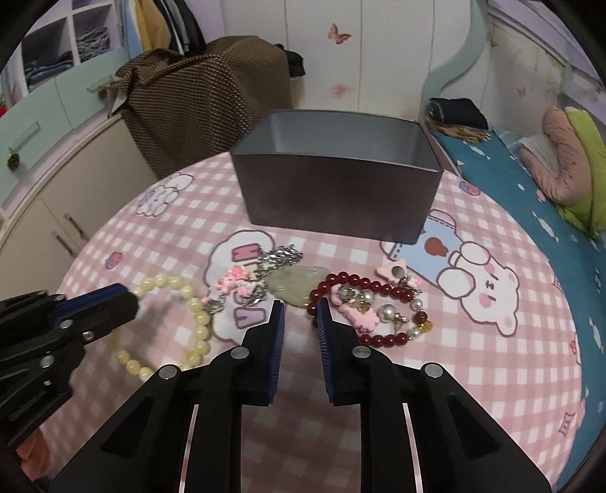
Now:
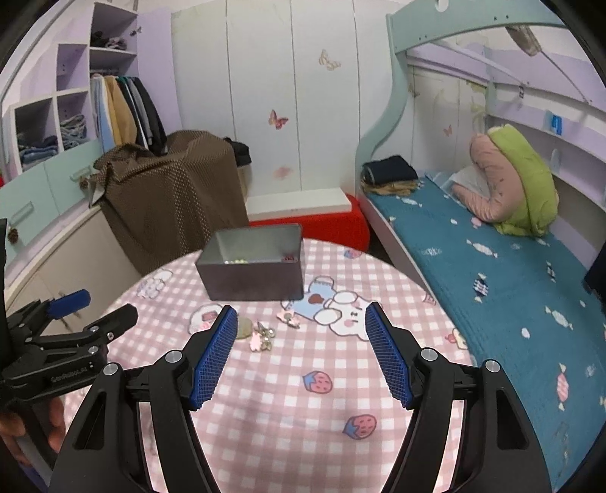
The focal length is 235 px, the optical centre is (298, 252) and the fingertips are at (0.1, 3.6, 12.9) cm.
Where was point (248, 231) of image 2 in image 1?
[325, 114]
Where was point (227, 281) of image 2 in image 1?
[285, 190]
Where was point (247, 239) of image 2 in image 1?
[323, 126]
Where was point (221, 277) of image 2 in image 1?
[277, 182]
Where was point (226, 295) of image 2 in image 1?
[281, 215]
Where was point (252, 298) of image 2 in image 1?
[328, 227]
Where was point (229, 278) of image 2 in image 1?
[292, 183]
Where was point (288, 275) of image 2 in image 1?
[405, 192]
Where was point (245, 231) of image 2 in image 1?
[320, 114]
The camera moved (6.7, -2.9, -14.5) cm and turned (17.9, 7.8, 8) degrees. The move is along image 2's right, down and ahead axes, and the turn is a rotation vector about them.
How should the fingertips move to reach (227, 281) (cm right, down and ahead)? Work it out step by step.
Same point in image 1: (285, 190)
Lens distortion: too large to triangulate
Estimated depth ~ 31.0 cm
Right of the camera ~ -9.8 cm
Down from the camera ~ 4.0 cm
From the fingertips = (right, down, depth) - fingertips = (-9.8, 4.0, 31.0) - (0.1, 3.6, 12.9) = (-9.9, 0.4, 18.1) cm
Between the fingers? no
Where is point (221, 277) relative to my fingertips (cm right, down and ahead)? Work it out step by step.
Same point in image 1: (277, 182)
Lens distortion: too large to triangulate
Estimated depth ~ 30.6 cm
Right of the camera ~ -10.4 cm
Down from the camera ~ 3.4 cm
From the fingertips = (right, down, depth) - fingertips = (-10.4, 3.4, 30.6) - (0.1, 3.6, 12.9) = (-10.5, -0.2, 17.7) cm
Between the fingers? no
